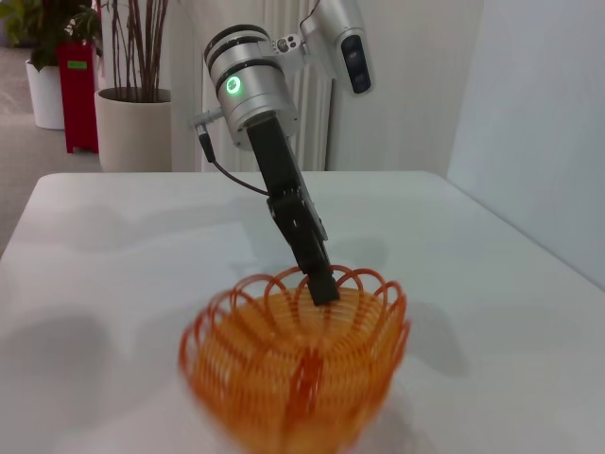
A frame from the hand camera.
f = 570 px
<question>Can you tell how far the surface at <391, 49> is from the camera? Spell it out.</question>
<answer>One hundred twenty-five centimetres.</answer>
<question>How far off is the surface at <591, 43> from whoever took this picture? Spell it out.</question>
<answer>Sixty centimetres.</answer>
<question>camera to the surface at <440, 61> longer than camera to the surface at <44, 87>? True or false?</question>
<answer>False.</answer>
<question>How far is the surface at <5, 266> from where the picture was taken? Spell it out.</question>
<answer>Fifty-four centimetres.</answer>
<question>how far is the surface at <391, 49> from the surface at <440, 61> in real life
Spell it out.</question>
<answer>Twenty-five centimetres.</answer>
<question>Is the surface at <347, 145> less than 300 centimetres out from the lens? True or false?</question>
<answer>True.</answer>
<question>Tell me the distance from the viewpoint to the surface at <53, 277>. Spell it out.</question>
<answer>Fifty-three centimetres.</answer>
